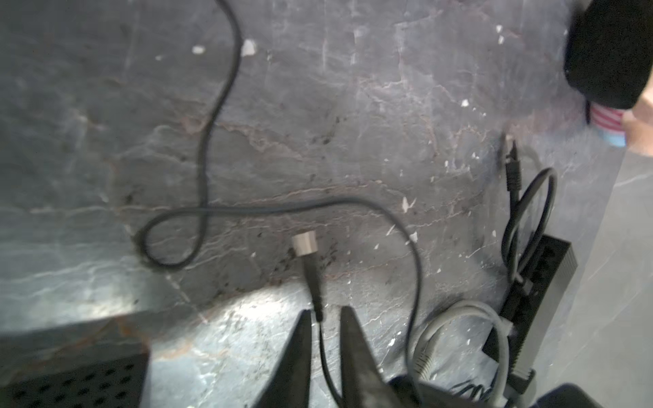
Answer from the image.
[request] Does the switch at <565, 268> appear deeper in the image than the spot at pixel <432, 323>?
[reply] yes
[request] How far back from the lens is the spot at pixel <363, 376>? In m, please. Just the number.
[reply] 0.063
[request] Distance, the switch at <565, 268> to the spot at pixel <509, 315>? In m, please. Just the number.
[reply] 0.078
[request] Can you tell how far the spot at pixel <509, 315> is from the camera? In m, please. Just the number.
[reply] 0.244
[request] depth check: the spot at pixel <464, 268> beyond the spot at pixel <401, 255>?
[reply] yes
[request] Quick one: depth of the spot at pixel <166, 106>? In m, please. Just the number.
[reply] 0.075
